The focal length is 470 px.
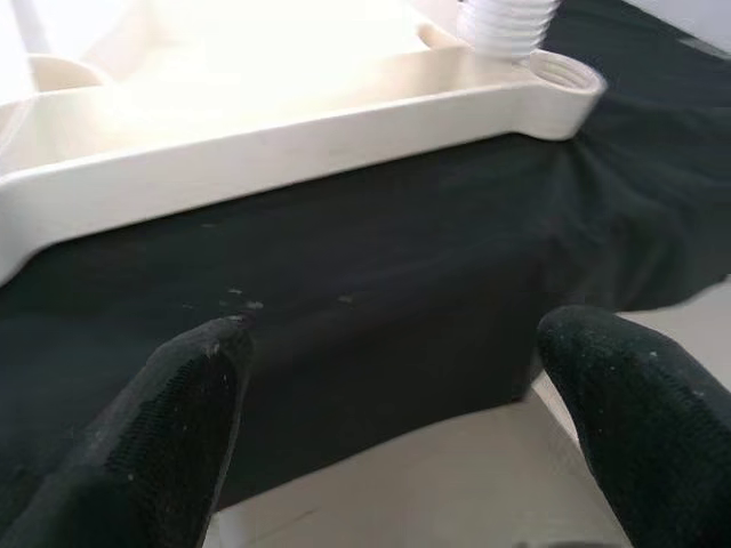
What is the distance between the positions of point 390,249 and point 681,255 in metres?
0.209

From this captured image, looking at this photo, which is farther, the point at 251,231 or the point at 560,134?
the point at 560,134

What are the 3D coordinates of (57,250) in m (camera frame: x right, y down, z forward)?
(-0.142, -0.010, 0.211)

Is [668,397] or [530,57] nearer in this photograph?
[668,397]

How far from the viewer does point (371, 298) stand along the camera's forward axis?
0.221 meters

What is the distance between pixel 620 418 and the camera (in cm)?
7.4

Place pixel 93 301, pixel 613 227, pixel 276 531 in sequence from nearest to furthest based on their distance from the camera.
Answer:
pixel 93 301 → pixel 613 227 → pixel 276 531

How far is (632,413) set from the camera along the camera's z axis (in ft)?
0.234

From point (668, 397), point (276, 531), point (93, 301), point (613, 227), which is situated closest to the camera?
point (668, 397)

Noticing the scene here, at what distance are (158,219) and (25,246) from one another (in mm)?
56

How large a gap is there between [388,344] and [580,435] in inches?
5.68

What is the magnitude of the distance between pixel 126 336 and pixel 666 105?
1.431 feet

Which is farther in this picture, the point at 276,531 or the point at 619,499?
the point at 276,531

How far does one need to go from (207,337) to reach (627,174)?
0.314 meters

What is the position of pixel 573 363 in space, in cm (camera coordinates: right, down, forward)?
(3.8, 1.7, 8.7)

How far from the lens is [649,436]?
0.068m

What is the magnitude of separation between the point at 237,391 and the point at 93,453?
0.032m

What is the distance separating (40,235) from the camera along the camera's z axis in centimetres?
20.8

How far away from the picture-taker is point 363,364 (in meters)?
0.224

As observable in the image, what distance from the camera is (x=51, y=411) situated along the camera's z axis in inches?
6.66

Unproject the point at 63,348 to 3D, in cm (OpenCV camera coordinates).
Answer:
(-12.0, 3.0, 18.1)

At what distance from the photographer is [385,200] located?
0.841 ft

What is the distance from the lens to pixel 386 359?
23.0cm
